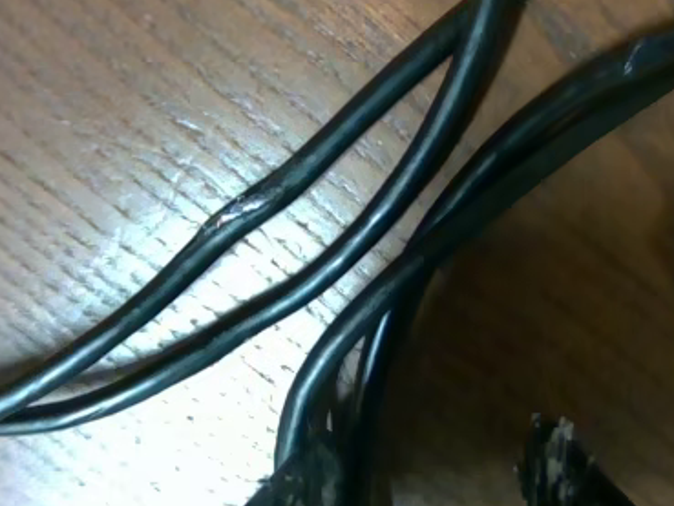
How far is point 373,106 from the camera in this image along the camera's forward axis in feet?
0.276

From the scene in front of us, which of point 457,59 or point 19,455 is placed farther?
point 19,455

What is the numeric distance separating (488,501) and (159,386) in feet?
0.190

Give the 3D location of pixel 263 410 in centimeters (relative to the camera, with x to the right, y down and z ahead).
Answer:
(-1.2, 2.6, 10.0)

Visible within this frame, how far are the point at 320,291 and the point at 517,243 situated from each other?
0.031m

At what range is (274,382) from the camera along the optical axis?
99 millimetres

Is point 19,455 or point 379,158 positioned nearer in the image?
point 379,158

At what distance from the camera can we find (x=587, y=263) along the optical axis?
8.4cm

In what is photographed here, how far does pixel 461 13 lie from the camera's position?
0.079m

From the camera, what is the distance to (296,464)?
81 millimetres

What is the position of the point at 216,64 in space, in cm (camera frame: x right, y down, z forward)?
(-1.7, -2.7, 8.8)

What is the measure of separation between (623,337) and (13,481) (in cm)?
10.9

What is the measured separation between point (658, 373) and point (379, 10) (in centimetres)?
6.8

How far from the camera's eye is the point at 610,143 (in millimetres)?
79

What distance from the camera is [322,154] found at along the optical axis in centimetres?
8.7

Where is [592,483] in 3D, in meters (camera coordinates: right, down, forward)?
(0.032, 0.029, 0.069)

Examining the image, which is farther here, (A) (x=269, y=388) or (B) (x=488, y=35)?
(A) (x=269, y=388)

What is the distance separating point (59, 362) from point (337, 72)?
6.5 centimetres

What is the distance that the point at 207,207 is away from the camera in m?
0.094

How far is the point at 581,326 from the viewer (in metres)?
0.086

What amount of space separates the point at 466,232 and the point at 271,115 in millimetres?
33
